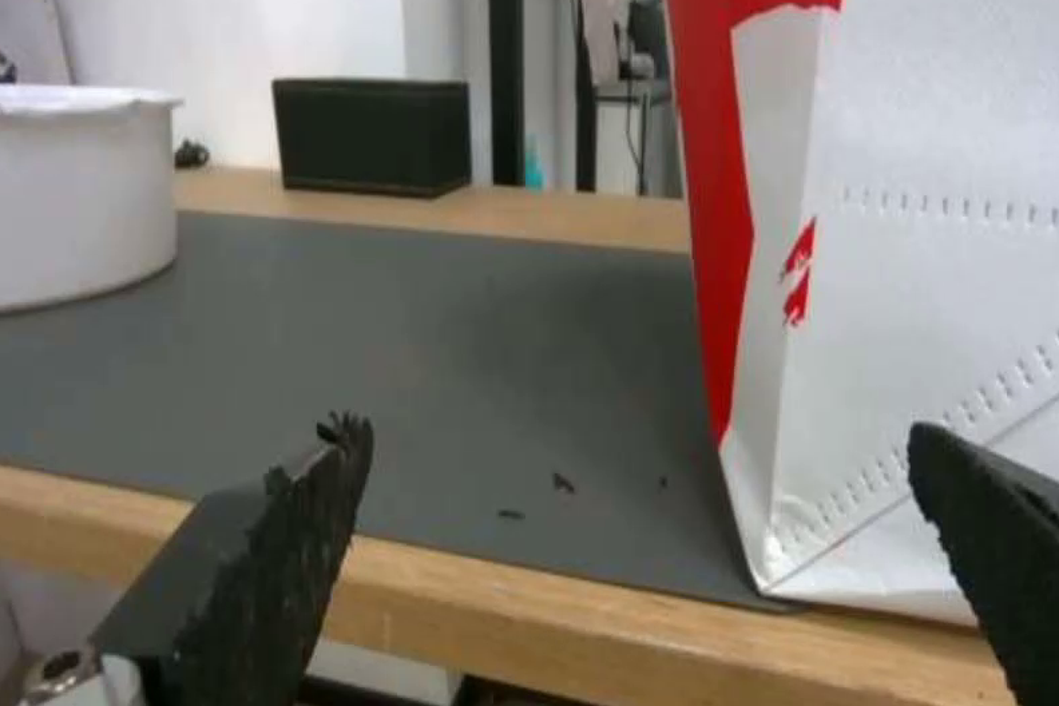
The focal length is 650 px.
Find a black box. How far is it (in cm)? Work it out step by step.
Location: (350, 135)
Opposite edges: (278, 135), (469, 140)
Span in the image = √((469 - 278)² + (140 - 135)²) = 191 px
Real span ≈ 22.7 cm
Distance = focal length × real span / span in the image = 650 × 22.7 / 191 = 77.3 cm
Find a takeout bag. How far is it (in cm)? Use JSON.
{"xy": [958, 171], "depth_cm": 17.7}
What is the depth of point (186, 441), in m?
0.30
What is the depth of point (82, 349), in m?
0.38
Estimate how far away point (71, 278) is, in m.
0.42
